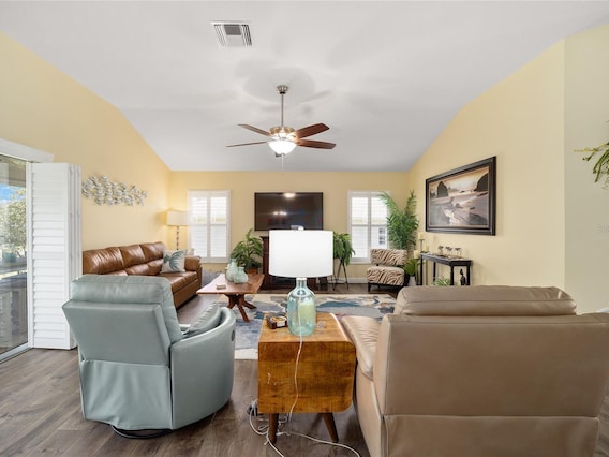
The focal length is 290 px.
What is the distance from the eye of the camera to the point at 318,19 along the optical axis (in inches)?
102

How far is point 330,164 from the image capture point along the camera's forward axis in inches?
248

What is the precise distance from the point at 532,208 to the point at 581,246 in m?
0.58

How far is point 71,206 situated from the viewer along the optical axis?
3020mm

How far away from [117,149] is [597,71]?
5.87 meters

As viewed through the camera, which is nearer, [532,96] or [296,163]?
[532,96]

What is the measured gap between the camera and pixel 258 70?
333cm

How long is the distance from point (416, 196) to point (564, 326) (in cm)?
523

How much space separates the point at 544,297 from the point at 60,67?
4.83 meters

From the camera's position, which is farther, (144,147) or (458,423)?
(144,147)

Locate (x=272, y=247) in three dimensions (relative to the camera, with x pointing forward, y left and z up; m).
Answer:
(1.76, 0.20, -0.11)

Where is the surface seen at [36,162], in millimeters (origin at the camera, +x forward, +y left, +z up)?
(3030, 2909, 717)

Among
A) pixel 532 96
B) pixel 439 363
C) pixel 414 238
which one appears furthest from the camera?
pixel 414 238

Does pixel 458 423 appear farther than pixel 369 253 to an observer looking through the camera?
No

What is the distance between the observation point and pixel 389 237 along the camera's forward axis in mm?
6453

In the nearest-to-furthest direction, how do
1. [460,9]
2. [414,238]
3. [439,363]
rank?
[439,363]
[460,9]
[414,238]

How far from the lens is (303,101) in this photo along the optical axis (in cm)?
406

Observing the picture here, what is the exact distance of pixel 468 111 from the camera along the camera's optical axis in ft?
14.1

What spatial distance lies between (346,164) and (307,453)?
540 centimetres

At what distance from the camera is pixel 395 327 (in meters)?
1.27

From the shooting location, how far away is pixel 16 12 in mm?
2434

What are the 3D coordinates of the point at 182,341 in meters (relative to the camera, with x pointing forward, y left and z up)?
(1.76, 0.75, -0.70)

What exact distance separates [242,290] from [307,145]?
2.05m
